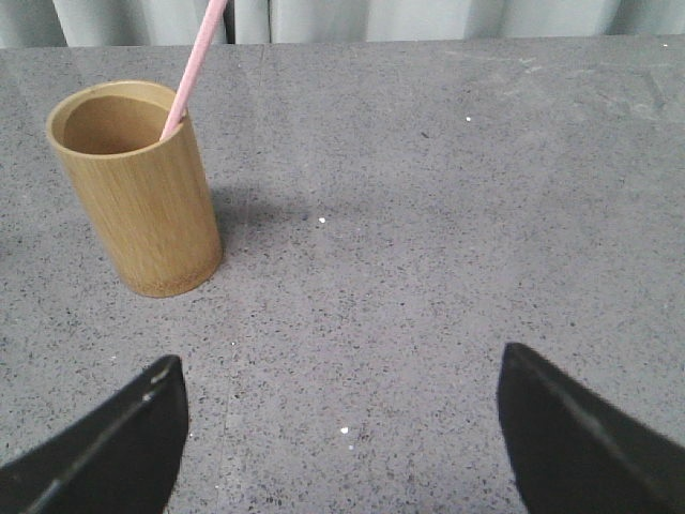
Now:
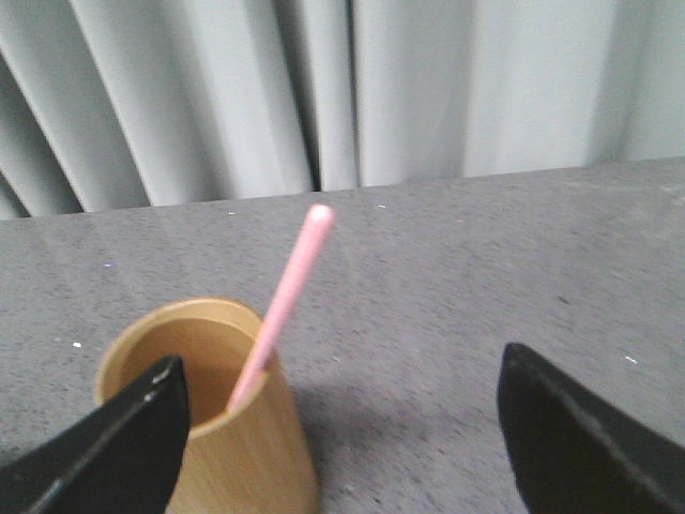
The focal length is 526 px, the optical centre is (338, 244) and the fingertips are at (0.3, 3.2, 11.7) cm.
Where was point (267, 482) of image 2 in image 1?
[182, 213]
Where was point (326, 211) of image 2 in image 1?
out of view
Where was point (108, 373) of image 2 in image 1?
[54, 127]
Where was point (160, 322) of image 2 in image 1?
[94, 97]
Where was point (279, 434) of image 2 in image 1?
[192, 179]
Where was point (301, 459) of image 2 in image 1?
[209, 214]
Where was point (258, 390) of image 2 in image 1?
[176, 133]
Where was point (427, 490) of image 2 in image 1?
[303, 248]
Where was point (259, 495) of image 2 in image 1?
[175, 221]
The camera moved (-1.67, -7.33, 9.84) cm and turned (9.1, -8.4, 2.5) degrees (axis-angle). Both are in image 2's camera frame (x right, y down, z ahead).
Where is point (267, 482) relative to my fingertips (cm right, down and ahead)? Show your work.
Same point in image 1: (182, 213)
Lens distortion: small
Corrected for the turn = (182, 213) rotated by (-9.1, 8.4, -2.5) degrees = (263, 302)
Shift in y = 302 - 482 = -180 px
Pixels from centre = 302 - 244 = 58 px
Depth = (focal length × move down - pixels from centre × move ahead) / shift = (526 × (-7.33) - 58 × 9.84) / (-180) = (-3855.58 - 570.72) / (-180) = -4426.3 / (-180) = 24.6 cm
Right of the camera = (x - centre x) × depth / focal length = (267 - 338) × 24.6 / 526 = -3.3 cm
Down from the camera = (y - centre y) × depth / focal length = (482 - 244) × 24.6 / 526 = 11.1 cm
Offset = (right, down, depth) - fingertips = (-3.3, 11.1, 24.6) - (0.3, 3.2, 11.7) = (-3.6, 7.9, 12.9) cm
Would closing now pinch that exact spot? no
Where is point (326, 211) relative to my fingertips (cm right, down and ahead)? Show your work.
Same point in image 1: out of view, so can't triangulate
Depth by eye ≈ 17.4 cm
Right of the camera = (x - centre x) × depth / focal length = (326 - 338) × 17.4 / 526 = -0.4 cm
Down from the camera = (y - centre y) × depth / focal length = (211 - 244) × 17.4 / 526 = -1.1 cm
Offset = (right, down, depth) - fingertips = (-0.4, -1.1, 17.4) - (0.3, 3.2, 11.7) = (-0.7, -4.3, 5.7) cm
Would closing now pinch that exact spot? no
